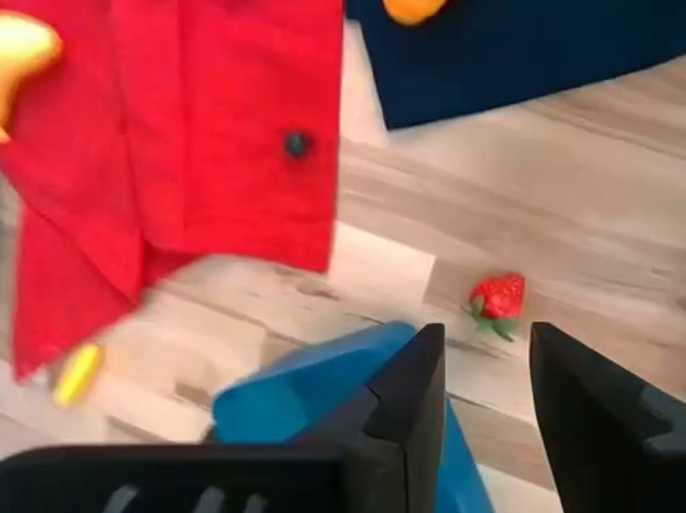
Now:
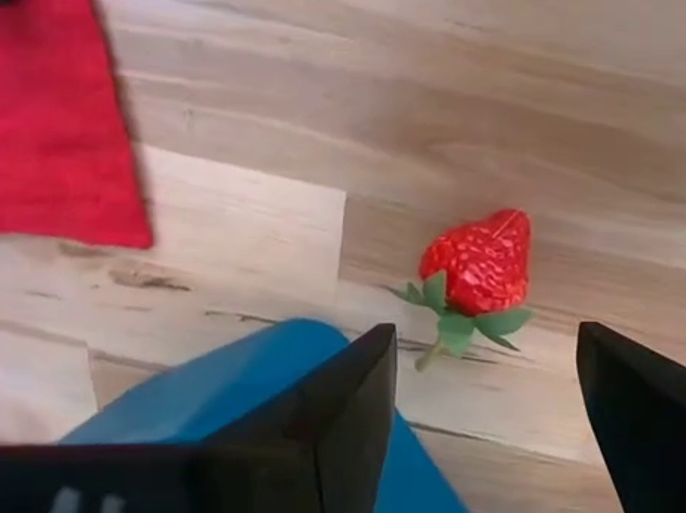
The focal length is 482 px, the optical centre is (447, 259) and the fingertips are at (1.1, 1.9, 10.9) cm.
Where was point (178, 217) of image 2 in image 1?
[345, 259]
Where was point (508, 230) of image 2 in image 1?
[514, 282]
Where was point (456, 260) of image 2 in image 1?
[489, 292]
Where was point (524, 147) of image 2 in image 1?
[524, 245]
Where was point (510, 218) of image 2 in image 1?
[514, 277]
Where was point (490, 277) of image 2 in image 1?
[504, 302]
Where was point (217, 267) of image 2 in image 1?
[358, 288]
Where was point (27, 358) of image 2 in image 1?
[227, 330]
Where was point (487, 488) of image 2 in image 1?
[486, 443]
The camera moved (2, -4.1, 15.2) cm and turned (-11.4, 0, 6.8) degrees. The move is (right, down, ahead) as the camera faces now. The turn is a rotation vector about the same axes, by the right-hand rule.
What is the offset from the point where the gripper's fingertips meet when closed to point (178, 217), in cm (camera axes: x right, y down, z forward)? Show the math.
In image 1: (345, 259)
Lens distortion: small
With the camera's turn undone = (345, 259) rotated by (11.4, 0, -6.8) degrees = (338, 174)
Parallax in x = 338 - 178 = 160 px
Pixels from centre = 338 - 447 = -109 px
Depth = (focal length * move right - pixels from centre * move ahead) / parallax = (482 * 2 - (-109) * 15.2) / 160 = (964 - (-1656.8)) / 160 = 2620.8 / 160 = 16.4 cm
Right of the camera = (x - centre x) * depth / focal length = (178 - 447) * 16.4 / 482 = -9.2 cm
Down from the camera = (y - centre y) * depth / focal length = (217 - 259) * 16.4 / 482 = -1.4 cm
From the fingertips = (right, down, depth) - fingertips = (-9.2, -1.4, 16.4) - (1.1, 1.9, 10.9) = (-10.3, -3.3, 5.5) cm
Would closing now pinch that exact spot? no
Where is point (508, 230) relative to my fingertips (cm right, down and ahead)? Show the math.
In image 1: (514, 282)
Lens distortion: small
With the camera's turn undone = (514, 282) rotated by (11.4, 0, -6.8) degrees = (511, 177)
Parallax in y = 177 - 230 = -53 px
Pixels from centre = 177 - 259 = -82 px
Depth = (focal length * move down - pixels from centre * move ahead) / parallax = (482 * (-4.1) - (-82) * 15.2) / (-53) = (-1976.2 - (-1246.4)) / (-53) = -729.8 / (-53) = 13.8 cm
Right of the camera = (x - centre x) * depth / focal length = (508 - 447) * 13.8 / 482 = 1.7 cm
Down from the camera = (y - centre y) * depth / focal length = (230 - 259) * 13.8 / 482 = -0.8 cm
From the fingertips = (right, down, depth) - fingertips = (1.7, -0.8, 13.8) - (1.1, 1.9, 10.9) = (0.6, -2.7, 2.9) cm
Would closing now pinch that exact spot? no
